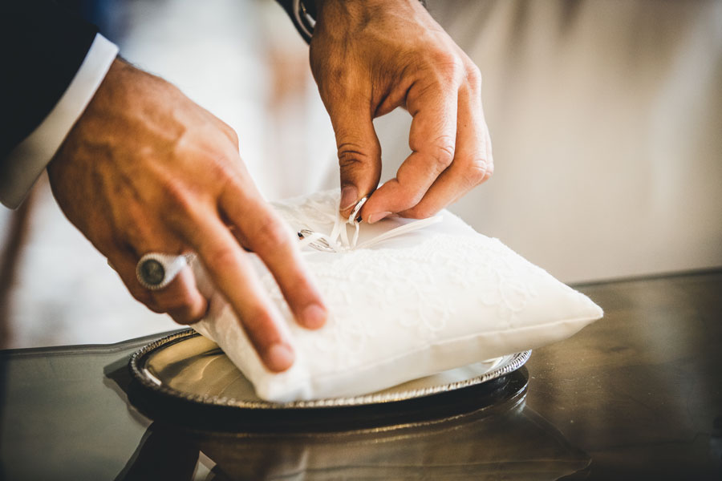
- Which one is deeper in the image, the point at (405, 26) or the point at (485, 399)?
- Looks like the point at (405, 26).
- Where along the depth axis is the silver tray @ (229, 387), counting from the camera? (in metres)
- Its depth is about 0.42 meters.
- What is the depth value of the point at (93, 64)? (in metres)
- Maybe 0.41 meters.
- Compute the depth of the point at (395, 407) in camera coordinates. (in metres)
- I'd estimate 0.39 meters.
